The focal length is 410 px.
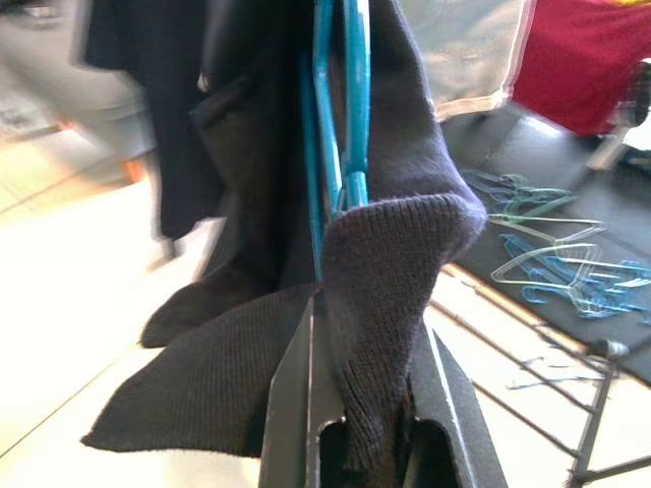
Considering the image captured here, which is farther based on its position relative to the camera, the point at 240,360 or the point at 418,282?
the point at 240,360

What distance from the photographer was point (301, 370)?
0.067 m

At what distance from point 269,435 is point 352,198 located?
0.048m

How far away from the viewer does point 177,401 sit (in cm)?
9.2

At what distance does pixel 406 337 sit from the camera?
0.214 ft

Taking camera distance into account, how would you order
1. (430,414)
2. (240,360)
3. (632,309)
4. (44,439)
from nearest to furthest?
1. (430,414)
2. (240,360)
3. (44,439)
4. (632,309)

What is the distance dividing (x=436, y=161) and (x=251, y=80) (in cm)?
7.5

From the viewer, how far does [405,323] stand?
65 millimetres

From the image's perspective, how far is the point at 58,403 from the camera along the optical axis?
79.8 centimetres

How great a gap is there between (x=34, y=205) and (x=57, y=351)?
1.581ft

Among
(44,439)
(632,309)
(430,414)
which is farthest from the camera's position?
(632,309)

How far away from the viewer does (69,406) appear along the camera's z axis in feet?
2.616

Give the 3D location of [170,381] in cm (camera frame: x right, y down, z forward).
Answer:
(-3.6, 3.3, 9.6)

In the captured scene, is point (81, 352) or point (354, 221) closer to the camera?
point (354, 221)

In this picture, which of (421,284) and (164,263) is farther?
(164,263)

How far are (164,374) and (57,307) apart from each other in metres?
0.992

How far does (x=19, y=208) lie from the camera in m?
1.110

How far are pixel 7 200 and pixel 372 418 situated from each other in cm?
138.4

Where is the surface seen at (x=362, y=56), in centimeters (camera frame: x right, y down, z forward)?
(0.8, -3.7, 8.3)

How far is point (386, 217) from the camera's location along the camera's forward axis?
0.063 m

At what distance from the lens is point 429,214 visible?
0.209ft

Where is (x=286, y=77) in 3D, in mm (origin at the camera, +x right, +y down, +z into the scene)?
(-13, -56, 142)

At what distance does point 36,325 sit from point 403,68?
1.033m
